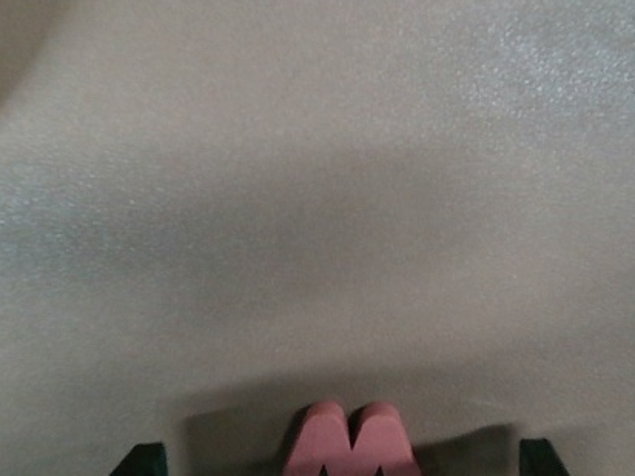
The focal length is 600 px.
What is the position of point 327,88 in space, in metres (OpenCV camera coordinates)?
(0.003, -0.036, 0.143)

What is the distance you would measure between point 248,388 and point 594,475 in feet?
0.307

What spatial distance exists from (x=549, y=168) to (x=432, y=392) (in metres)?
0.064

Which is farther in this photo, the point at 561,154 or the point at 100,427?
the point at 100,427

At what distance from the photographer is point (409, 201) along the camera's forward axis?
0.475 feet

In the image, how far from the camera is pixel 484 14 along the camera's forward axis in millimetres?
137

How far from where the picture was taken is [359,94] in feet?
0.466

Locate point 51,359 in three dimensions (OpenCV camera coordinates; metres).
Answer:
(-0.067, 0.031, 0.159)

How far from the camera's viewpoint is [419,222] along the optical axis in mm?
145

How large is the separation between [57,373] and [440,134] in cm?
11.4

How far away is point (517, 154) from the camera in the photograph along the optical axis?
0.141 metres

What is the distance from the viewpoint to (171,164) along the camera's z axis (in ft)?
0.489

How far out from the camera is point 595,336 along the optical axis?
0.145 metres

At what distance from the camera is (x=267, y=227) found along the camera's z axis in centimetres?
14.9

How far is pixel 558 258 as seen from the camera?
0.470ft

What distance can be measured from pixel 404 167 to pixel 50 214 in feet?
0.288

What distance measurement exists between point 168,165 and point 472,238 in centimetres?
7.6

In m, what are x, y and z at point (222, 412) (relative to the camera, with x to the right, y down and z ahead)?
(-0.024, 0.045, 0.157)

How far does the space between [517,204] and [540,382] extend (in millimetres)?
47
